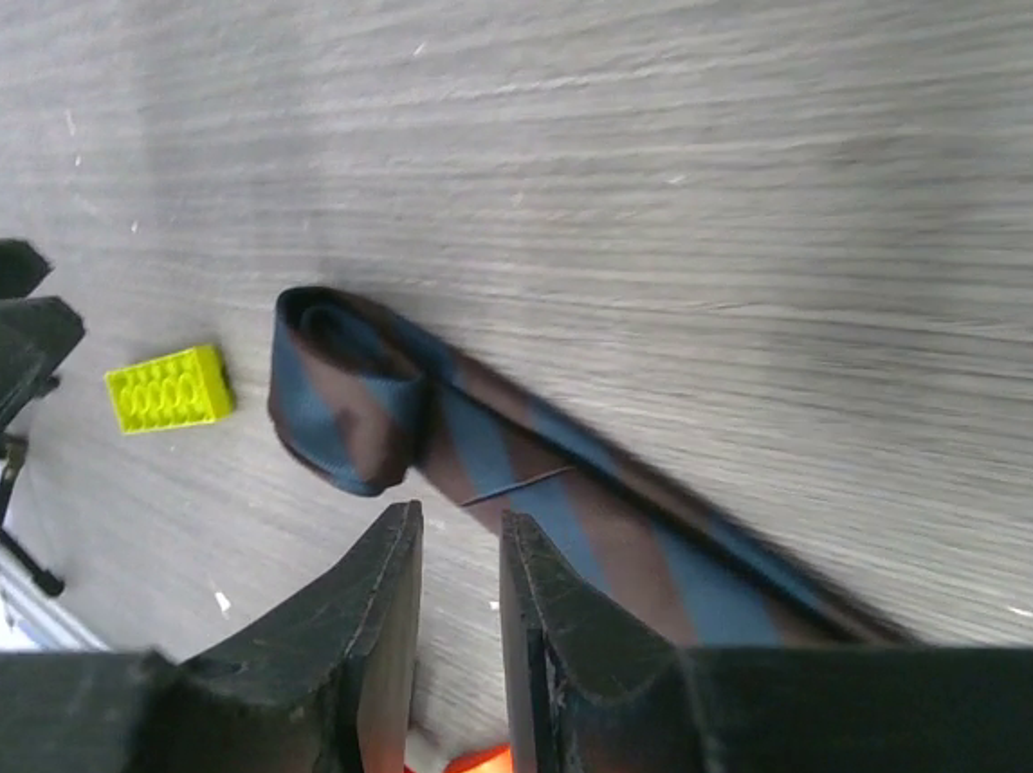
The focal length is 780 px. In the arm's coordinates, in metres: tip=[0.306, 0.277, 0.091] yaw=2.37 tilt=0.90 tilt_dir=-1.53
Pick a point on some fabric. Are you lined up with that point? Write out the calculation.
Fabric: at (390, 404)
Where the gripper would land if lowered straight down: (656, 436)
Offset right in the image ≈ -0.070 m
Offset up in the image ≈ 0.000 m
Image right, in the arm's axes = (cos(yaw), sin(yaw)) = (cos(2.37), sin(2.37)) = (-0.717, 0.697)
Image up, in the arm's axes = (-sin(yaw), cos(yaw)) = (-0.697, -0.717)
Move = offset right × image right + offset up × image up = -0.070 × (-0.717, 0.697) + 0.000 × (-0.697, -0.717) = (0.050, -0.049) m
New position = tip + move = (0.306, 0.277) + (0.050, -0.049) = (0.356, 0.228) m
Distance to move = √(0.050² + (-0.049)²) = 0.070 m
Lined up (within 0.02 m)? 0.070 ≥ 0.02, so no
